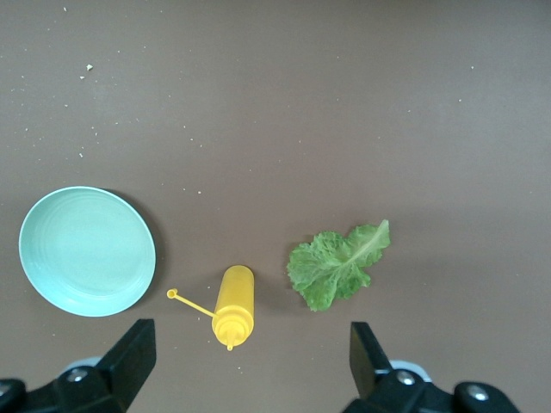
left or right from the gripper to the mint green plate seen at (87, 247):
Left
measured fingertip distance to the green lettuce leaf:
34.1 cm
the yellow squeeze bottle lateral displacement from the fingertips:
Left 3.7 cm
